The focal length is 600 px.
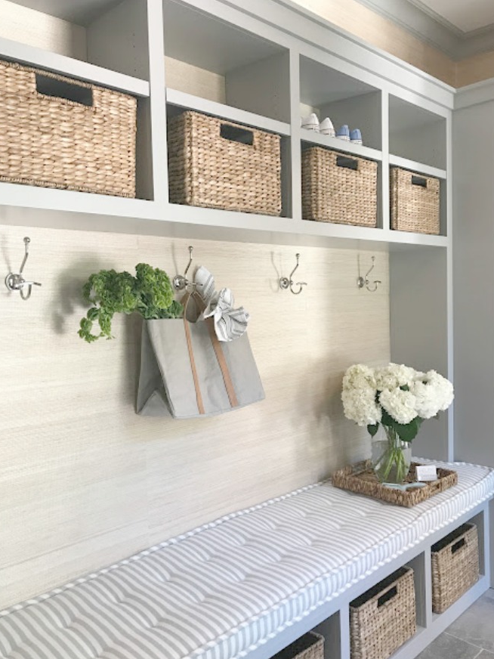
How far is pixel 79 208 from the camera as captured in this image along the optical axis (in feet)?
4.32

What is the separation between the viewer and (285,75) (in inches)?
70.8

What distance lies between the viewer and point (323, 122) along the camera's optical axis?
6.52 feet

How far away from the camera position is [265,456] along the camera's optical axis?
2164mm

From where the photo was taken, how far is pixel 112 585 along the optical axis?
159cm

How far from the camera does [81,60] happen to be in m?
1.66

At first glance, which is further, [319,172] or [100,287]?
[319,172]

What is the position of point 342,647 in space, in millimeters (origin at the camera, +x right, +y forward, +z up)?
(284, 1778, -944)

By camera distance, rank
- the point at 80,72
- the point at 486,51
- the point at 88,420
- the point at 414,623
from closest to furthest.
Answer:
the point at 80,72, the point at 88,420, the point at 414,623, the point at 486,51

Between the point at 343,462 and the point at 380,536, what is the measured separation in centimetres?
65

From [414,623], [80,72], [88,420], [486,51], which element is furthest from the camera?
[486,51]

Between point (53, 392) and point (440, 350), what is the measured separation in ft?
5.62

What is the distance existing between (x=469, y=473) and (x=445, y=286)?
2.60 ft

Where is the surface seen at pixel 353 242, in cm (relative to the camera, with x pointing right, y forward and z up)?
(40, 224, 32)

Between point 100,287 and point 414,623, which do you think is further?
point 414,623

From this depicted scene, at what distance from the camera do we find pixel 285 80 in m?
1.80

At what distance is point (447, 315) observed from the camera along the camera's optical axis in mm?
2591

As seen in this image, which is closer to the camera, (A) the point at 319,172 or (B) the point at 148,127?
(B) the point at 148,127

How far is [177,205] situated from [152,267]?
10.1 inches

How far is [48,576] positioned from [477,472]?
1.73 metres

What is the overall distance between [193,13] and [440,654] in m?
2.20

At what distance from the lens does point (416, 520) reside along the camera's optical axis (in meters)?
2.01

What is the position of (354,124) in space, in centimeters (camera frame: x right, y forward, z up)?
(40, 224, 77)
